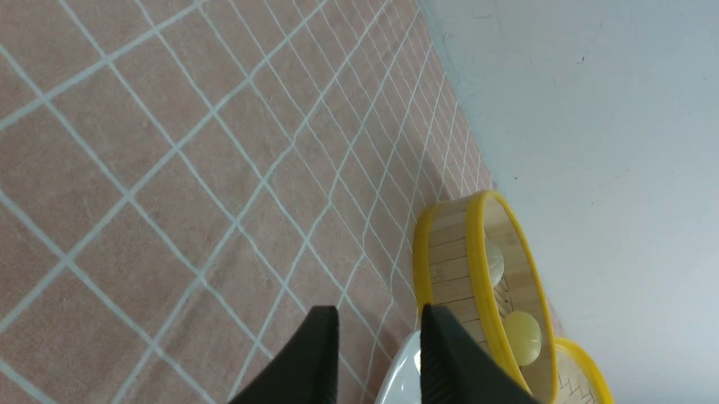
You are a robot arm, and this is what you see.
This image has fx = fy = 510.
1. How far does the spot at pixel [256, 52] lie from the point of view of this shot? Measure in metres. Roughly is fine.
0.33
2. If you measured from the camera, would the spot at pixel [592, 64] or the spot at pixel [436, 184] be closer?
spot at pixel [436, 184]
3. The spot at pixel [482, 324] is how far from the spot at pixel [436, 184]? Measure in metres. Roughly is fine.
0.20
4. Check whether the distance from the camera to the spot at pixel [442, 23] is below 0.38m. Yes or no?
No
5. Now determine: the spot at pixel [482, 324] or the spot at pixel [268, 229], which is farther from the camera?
spot at pixel [482, 324]
